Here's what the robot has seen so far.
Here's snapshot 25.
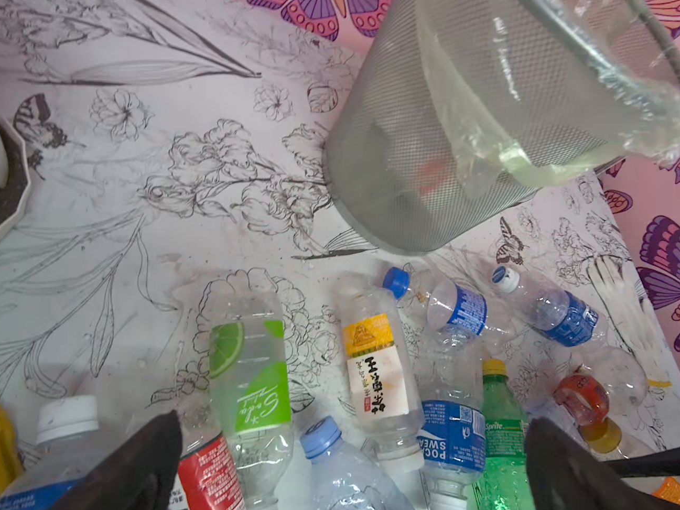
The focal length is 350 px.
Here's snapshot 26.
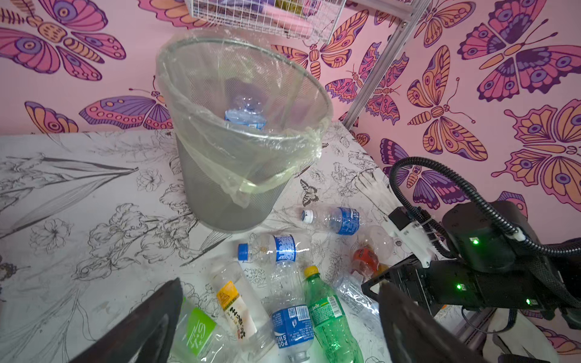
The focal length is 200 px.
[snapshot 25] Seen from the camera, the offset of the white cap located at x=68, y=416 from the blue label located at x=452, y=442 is 26.2 cm left, 6.6 cm up and 9.3 cm back.
